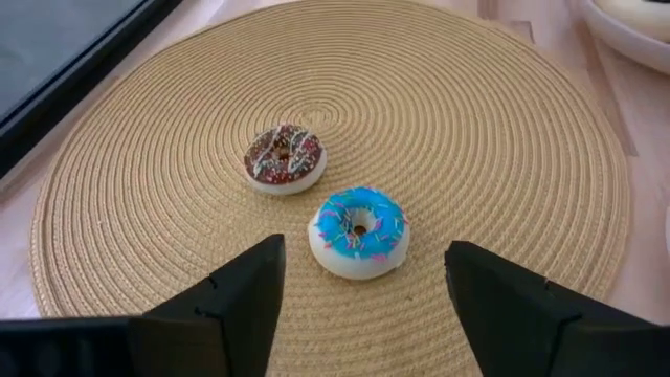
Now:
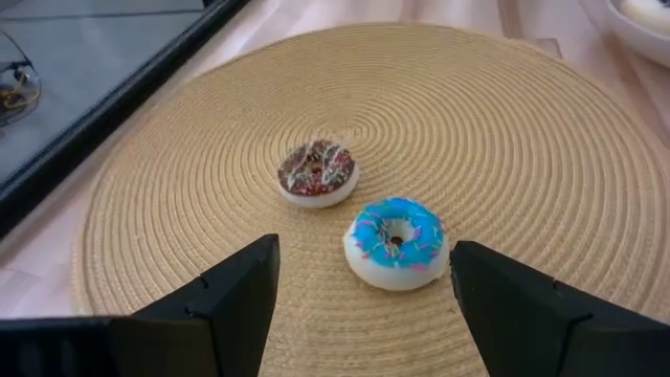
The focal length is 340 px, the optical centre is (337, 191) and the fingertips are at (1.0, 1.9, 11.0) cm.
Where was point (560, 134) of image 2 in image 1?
[524, 123]
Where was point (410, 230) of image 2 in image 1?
[371, 220]
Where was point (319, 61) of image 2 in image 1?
[291, 36]
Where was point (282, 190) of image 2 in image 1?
[248, 176]
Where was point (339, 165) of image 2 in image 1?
[306, 153]
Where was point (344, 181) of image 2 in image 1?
[311, 169]
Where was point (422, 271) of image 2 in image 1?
[381, 261]
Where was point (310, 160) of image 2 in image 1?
[277, 146]
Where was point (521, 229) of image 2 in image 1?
[480, 219]
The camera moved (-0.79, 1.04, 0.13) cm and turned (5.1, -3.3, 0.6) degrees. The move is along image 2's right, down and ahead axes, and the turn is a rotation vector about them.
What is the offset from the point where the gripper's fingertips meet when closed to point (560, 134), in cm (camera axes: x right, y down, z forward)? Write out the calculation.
In image 1: (524, 123)
Lens distortion: small
Corrected for the turn = (524, 123) rotated by (-5.1, 3.3, -0.6) degrees = (547, 150)
Disparity in y = 150 - 134 = 16 px
Pixels from centre = 150 - 191 = -41 px
Depth = (focal length × move down - pixels from centre × move ahead) / disparity = (340 × 1.04 - (-41) × 0.13) / 16 = (353.6 - (-5.33)) / 16 = 358.93 / 16 = 22.4 cm
Right of the camera = (x - centre x) × depth / focal length = (560 - 337) × 22.4 / 340 = 14.7 cm
Down from the camera = (y - centre y) × depth / focal length = (134 - 191) × 22.4 / 340 = -3.8 cm
Offset = (right, down, depth) - fingertips = (14.7, -3.8, 22.4) - (1.0, 1.9, 11.0) = (13.7, -5.7, 11.4) cm
Would closing now pinch that exact spot? no
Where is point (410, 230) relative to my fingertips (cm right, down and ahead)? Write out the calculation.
In image 1: (371, 220)
Lens distortion: small
Corrected for the turn = (371, 220) rotated by (-5.1, 3.3, -0.6) degrees = (392, 251)
Disparity in y = 251 - 230 = 21 px
Pixels from centre = 251 - 191 = 60 px
Depth = (focal length × move down - pixels from centre × move ahead) / disparity = (340 × 1.04 - 60 × 0.13) / 21 = (353.6 - 7.8) / 21 = 345.8 / 21 = 16.5 cm
Right of the camera = (x - centre x) × depth / focal length = (410 - 337) × 16.5 / 340 = 3.5 cm
Down from the camera = (y - centre y) × depth / focal length = (230 - 191) × 16.5 / 340 = 1.9 cm
Offset = (right, down, depth) - fingertips = (3.5, 1.9, 16.5) - (1.0, 1.9, 11.0) = (2.5, 0.0, 5.5) cm
Would closing now pinch that exact spot? no
